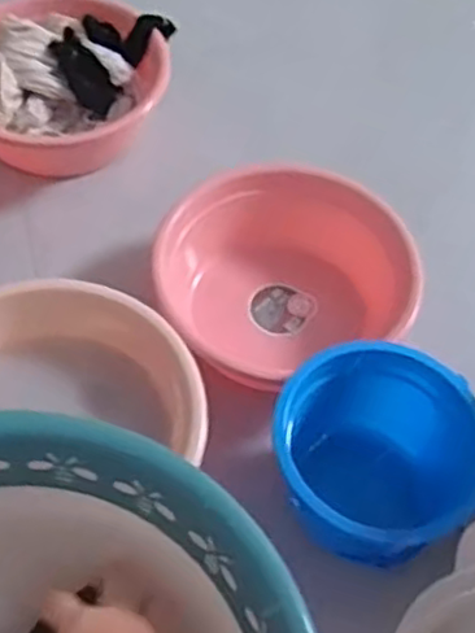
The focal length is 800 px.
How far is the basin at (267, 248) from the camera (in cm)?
97.6
